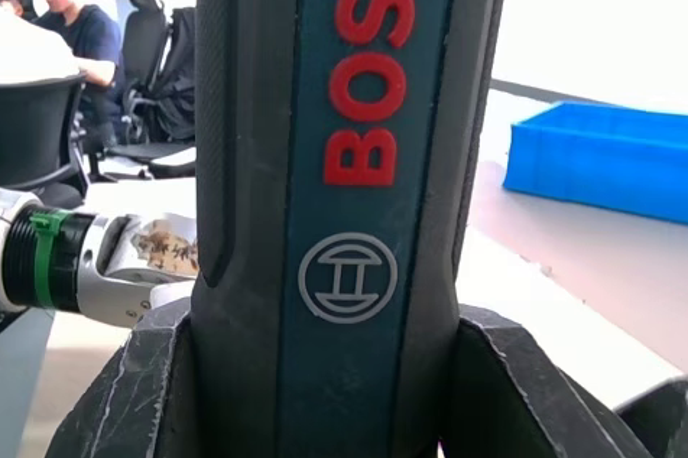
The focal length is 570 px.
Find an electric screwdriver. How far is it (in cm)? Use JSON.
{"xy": [349, 19], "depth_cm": 5.8}
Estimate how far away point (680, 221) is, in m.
0.564
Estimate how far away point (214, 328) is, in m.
0.073
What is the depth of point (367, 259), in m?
0.065
